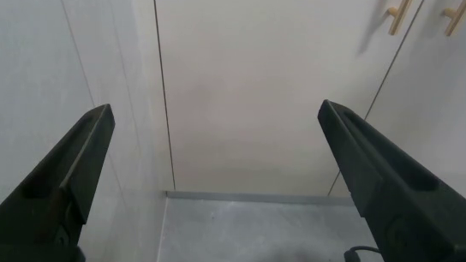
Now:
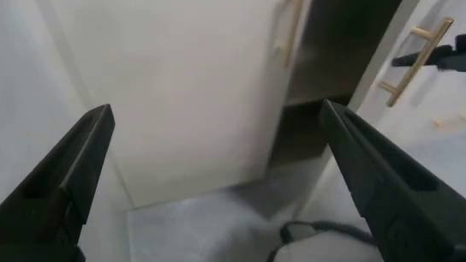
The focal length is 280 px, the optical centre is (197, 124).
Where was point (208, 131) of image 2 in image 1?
[278, 108]
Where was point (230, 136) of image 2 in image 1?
[302, 123]
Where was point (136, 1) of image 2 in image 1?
out of view
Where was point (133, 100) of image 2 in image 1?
[205, 43]
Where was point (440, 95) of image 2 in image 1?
out of view
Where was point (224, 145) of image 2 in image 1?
[292, 134]
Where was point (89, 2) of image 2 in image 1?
out of view
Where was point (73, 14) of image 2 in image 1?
out of view
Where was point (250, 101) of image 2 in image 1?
[336, 78]
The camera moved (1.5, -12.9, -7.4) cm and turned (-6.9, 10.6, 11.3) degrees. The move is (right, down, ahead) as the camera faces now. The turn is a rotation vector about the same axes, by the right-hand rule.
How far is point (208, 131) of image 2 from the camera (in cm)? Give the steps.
Match in image 1: (278, 108)
Lens distortion: small
Without the rotation = (278, 108) rotated by (6.9, -10.6, -11.3) degrees = (217, 65)
Parallax in y = 65 - 131 = -66 px
Pixels from centre = 65 - 124 = -59 px
Depth = (focal length * move down - pixels from centre * move ahead) / parallax = (280 * (-12.9) - (-59) * (-7.4)) / (-66) = (-3612 - 436.6) / (-66) = -4048.6 / (-66) = 61.3 cm
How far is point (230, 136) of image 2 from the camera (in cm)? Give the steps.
Match in image 1: (302, 123)
Lens distortion: small
Without the rotation = (302, 123) rotated by (6.9, -10.6, -11.3) degrees = (242, 75)
Parallax in y = 75 - 136 = -61 px
Pixels from centre = 75 - 124 = -49 px
Depth = (focal length * move down - pixels from centre * move ahead) / parallax = (280 * (-12.9) - (-49) * (-7.4)) / (-61) = (-3612 - 362.6) / (-61) = -3974.6 / (-61) = 65.2 cm
